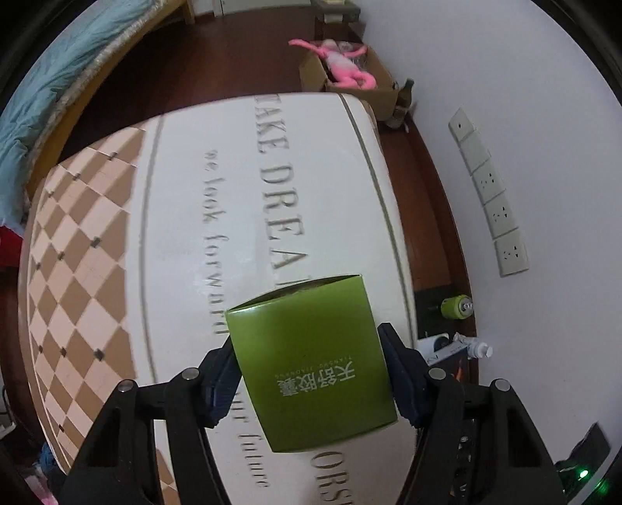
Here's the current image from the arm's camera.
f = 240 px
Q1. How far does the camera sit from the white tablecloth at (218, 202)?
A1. 8.0 inches

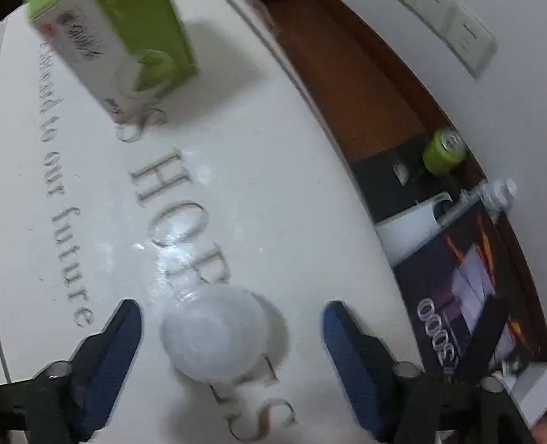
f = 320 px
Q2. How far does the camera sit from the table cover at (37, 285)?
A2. 5.4 inches

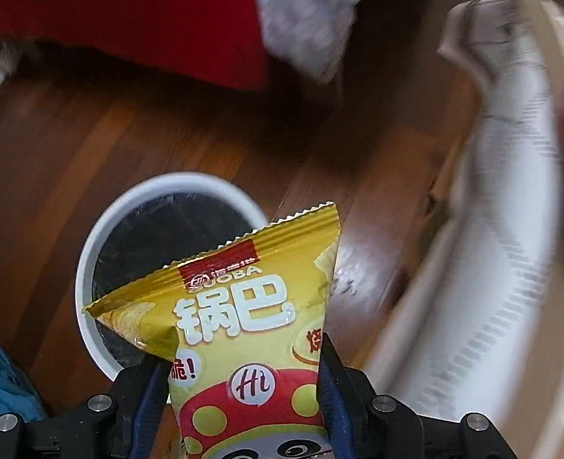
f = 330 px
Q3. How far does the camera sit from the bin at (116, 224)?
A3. 14.6 inches

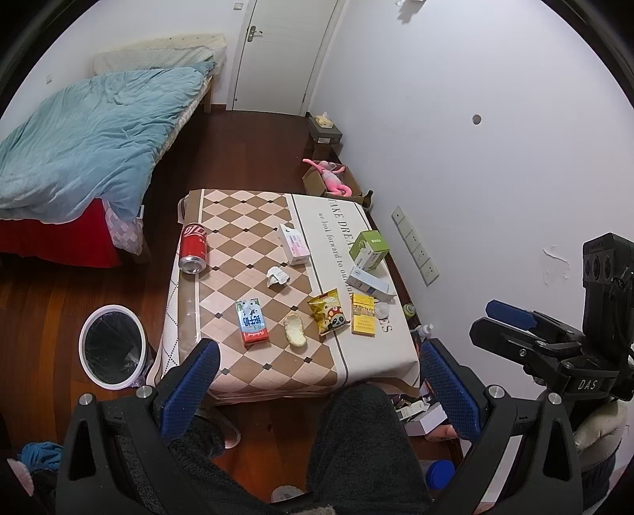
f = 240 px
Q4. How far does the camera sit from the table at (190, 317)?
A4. 17.5 inches

